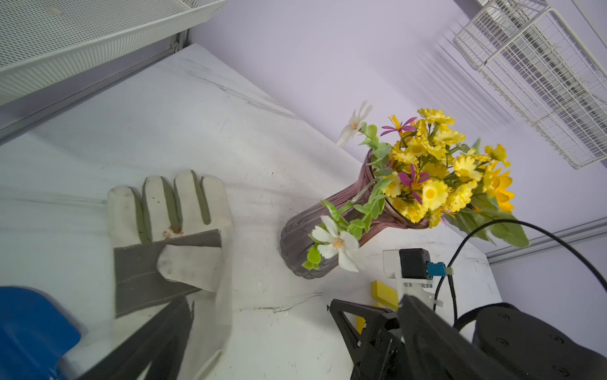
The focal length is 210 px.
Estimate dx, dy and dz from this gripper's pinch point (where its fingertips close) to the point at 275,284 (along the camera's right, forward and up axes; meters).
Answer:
(-0.036, 0.236, -0.091)

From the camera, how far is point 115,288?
0.239m

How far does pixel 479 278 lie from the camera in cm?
66.4

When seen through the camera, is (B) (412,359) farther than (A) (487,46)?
No

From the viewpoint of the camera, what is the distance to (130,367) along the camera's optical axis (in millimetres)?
62

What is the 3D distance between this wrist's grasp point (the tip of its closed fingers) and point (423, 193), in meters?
0.128

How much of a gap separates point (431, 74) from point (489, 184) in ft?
1.294

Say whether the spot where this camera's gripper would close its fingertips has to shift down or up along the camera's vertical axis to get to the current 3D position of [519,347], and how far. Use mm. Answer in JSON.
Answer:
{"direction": "down", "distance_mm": 59}

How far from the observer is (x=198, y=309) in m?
0.265

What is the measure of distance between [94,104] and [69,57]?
240 mm

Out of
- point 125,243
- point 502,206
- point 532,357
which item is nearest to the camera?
point 532,357

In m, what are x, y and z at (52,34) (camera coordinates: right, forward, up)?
(-0.243, 0.210, 0.141)

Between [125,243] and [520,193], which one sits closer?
[125,243]

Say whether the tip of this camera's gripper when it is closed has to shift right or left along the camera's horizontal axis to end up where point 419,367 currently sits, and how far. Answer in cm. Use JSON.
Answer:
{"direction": "right", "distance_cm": 4.7}

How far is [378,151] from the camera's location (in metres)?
0.211

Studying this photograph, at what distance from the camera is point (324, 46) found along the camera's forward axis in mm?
475

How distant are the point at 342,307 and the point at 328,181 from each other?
0.930ft

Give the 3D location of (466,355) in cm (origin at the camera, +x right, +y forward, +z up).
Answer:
(4.9, 6.2, -4.6)

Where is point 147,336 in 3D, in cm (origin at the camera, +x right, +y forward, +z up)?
(-5.0, 7.1, -4.6)

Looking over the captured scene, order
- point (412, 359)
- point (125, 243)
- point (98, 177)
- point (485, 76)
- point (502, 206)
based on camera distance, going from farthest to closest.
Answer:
point (485, 76) > point (98, 177) > point (125, 243) > point (502, 206) > point (412, 359)

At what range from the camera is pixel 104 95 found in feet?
1.125

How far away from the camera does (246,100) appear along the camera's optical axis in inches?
20.17

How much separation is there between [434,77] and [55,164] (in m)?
0.666

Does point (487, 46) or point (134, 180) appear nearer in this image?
point (134, 180)

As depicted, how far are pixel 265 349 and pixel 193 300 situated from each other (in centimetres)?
11.2

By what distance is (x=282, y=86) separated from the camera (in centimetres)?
54.9

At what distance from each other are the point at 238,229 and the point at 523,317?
331mm
